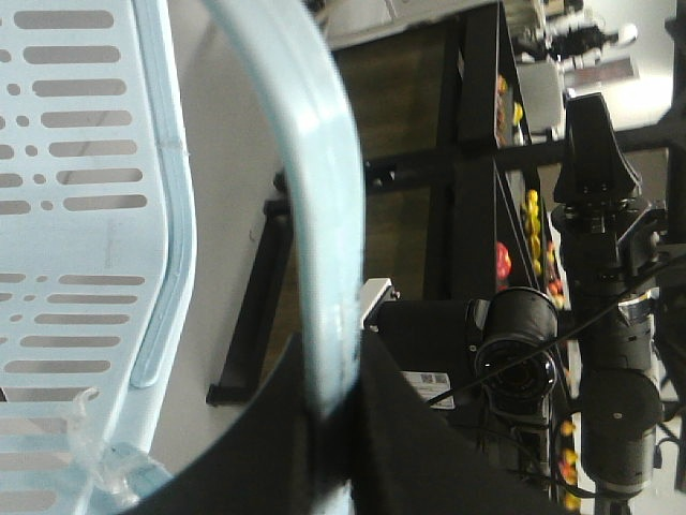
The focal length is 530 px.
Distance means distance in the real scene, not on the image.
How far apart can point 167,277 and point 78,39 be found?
13.0 centimetres

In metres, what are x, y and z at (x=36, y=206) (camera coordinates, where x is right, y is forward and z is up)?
(-0.167, 0.303, 0.018)

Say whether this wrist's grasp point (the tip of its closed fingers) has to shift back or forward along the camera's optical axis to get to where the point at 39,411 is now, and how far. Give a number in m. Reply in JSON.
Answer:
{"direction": "forward", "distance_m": 0.133}

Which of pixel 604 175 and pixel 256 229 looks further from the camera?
pixel 256 229

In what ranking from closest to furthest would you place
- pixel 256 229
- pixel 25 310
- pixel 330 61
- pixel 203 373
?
1. pixel 330 61
2. pixel 25 310
3. pixel 203 373
4. pixel 256 229

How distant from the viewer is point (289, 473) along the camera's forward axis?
0.066 meters

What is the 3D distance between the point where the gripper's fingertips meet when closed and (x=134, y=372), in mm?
172

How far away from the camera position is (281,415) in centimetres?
8.1

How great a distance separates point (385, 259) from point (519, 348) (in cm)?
115.0

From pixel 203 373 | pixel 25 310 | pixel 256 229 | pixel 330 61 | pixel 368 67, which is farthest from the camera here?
pixel 368 67

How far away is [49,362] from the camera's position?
0.894 ft

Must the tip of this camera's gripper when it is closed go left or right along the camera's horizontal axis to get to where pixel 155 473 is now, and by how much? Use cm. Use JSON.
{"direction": "left", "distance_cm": 7.0}

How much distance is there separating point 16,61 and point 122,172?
72 mm

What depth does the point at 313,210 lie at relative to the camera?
80 mm

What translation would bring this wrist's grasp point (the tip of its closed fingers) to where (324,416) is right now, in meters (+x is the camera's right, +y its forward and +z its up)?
(-0.001, -0.031, 0.000)

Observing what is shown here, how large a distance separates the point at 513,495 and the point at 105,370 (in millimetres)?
243

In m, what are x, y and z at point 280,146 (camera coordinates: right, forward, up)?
(-0.007, 0.077, 0.013)

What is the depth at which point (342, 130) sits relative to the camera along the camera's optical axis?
82 millimetres

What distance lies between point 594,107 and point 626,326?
0.158m

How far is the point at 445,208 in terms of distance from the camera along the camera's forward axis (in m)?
1.549

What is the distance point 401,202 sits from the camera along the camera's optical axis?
5.368 feet

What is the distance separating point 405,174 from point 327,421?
1.653 m

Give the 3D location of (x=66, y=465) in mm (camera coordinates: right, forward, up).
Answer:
(-117, 237, -101)

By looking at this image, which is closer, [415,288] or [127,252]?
[127,252]

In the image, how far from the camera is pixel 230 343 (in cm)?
155.8

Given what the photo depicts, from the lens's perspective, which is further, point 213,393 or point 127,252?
point 213,393

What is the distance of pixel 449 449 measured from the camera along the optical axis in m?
0.072
